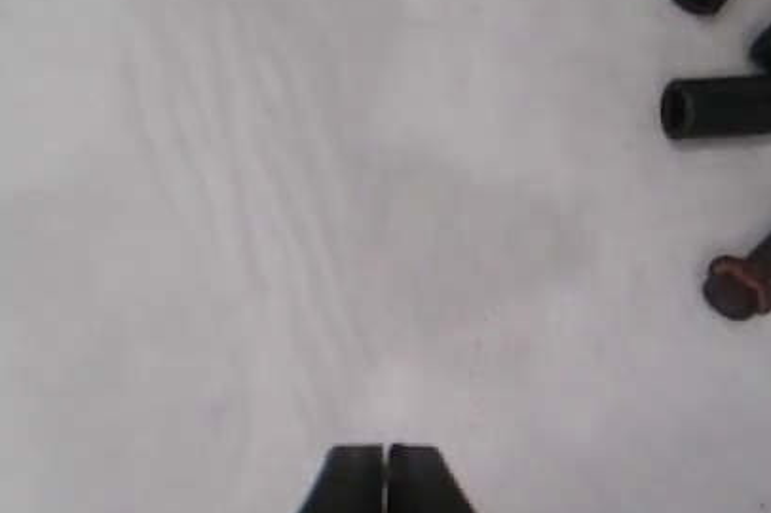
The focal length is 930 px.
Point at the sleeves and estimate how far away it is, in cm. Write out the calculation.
Location: (730, 107)
Edge pixels: (728, 76), (731, 136)
Apparent span = sqrt((731 - 728)^2 + (136 - 76)^2) = 60 px
Actual span ≈ 1.7 cm
Depth = focal length * actual span / apparent span = 930 * 1.7 / 60 = 26.4 cm
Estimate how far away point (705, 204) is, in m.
0.278
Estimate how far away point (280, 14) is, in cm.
26.4
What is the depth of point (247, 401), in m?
0.246
